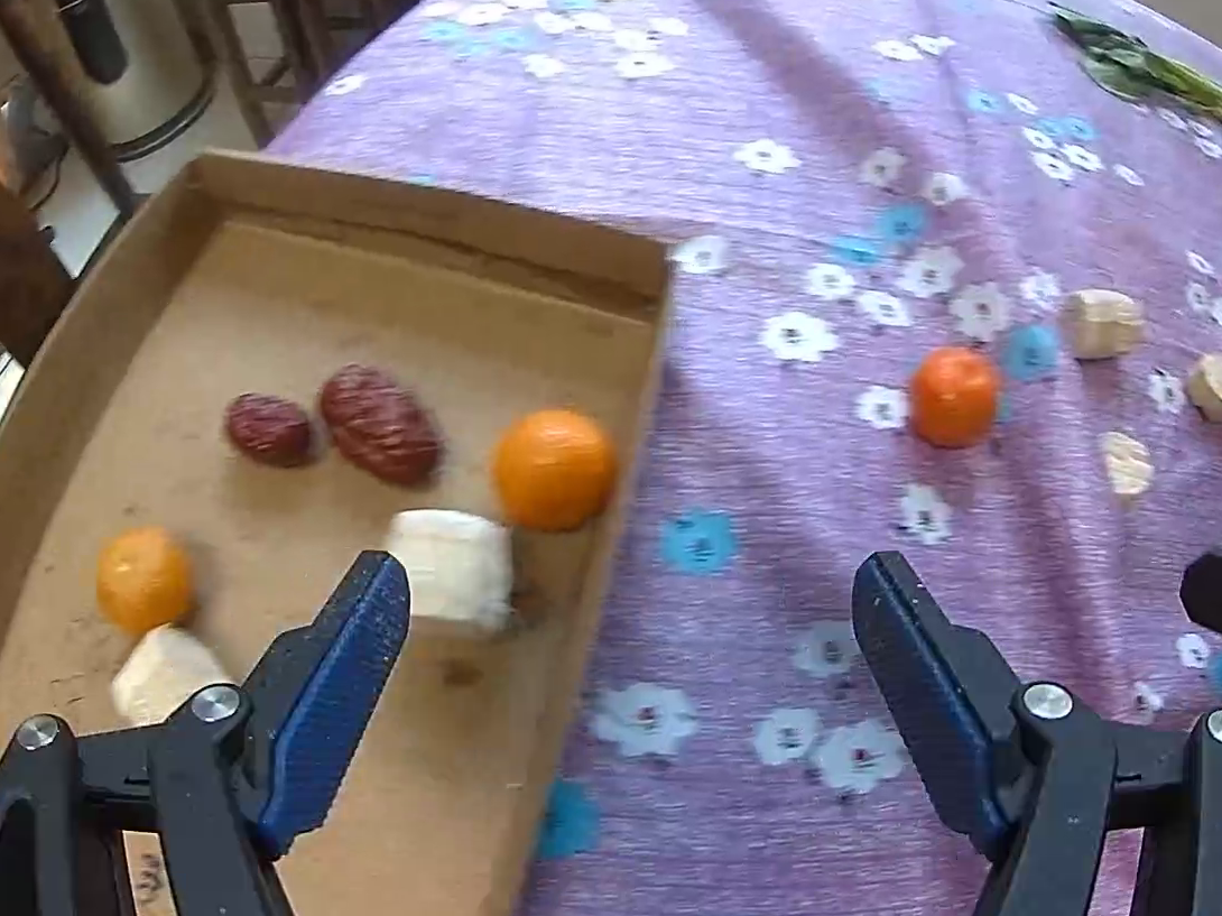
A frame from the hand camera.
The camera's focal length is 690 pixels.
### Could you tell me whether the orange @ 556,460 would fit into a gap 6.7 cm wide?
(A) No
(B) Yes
B

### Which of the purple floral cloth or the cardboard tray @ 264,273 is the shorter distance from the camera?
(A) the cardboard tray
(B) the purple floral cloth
A

